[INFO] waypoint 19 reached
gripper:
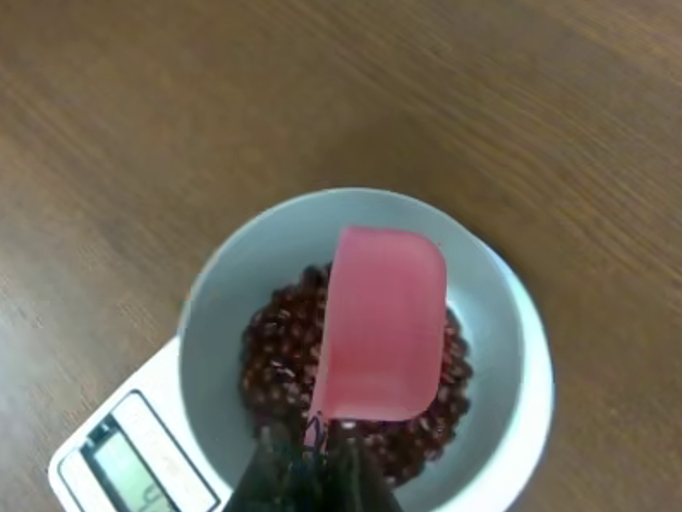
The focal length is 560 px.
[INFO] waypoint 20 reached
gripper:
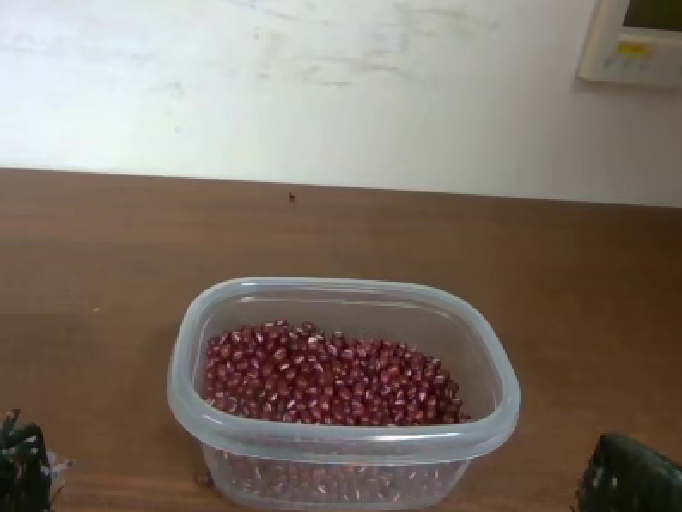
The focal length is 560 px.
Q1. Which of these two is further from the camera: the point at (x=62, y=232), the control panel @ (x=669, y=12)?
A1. The control panel @ (x=669, y=12), it's more distant.

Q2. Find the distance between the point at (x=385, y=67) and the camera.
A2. Its depth is about 22.5 inches.

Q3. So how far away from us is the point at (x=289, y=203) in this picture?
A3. Roughly 22.8 inches.

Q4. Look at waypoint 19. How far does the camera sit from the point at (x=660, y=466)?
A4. The camera is 9.6 inches from the point at (x=660, y=466).

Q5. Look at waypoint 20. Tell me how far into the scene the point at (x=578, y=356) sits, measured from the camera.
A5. 16.1 inches.

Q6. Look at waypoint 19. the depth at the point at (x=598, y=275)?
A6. 10.8 inches from the camera.

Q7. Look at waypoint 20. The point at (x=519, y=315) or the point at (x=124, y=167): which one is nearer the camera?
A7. I'd say the point at (x=519, y=315).

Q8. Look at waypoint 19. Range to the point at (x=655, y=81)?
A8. Estimated at 12.2 inches.

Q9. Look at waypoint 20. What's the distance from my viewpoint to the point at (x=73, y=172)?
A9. It's about 23.1 inches away.

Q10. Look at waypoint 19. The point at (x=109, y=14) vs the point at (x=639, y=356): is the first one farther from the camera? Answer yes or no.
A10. yes

